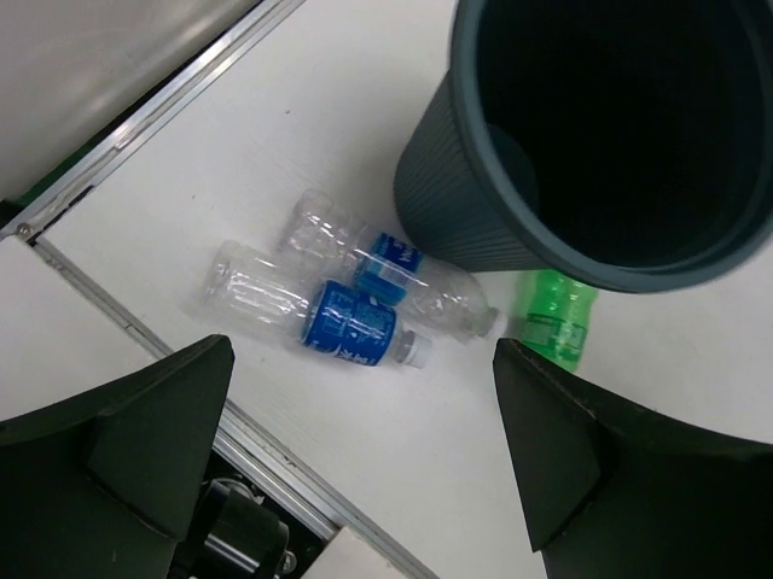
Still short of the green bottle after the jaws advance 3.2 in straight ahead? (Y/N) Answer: Y.
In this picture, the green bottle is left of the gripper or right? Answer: Aligning the TCP with the green bottle requires a shift to the right.
